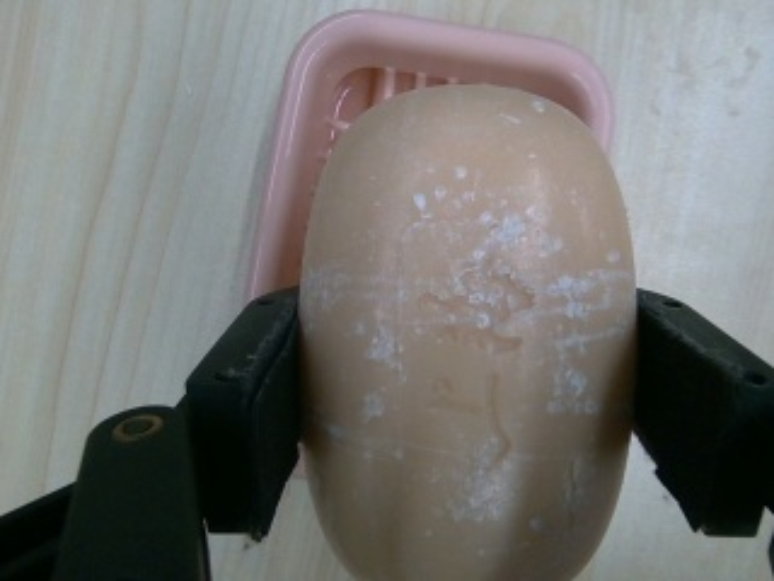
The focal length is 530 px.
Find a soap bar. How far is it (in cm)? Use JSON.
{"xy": [468, 308], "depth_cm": 7.3}
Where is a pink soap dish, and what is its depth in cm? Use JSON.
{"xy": [371, 54], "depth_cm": 13.7}
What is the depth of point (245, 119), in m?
0.166
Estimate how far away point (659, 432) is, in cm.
8.2
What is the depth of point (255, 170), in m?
0.167
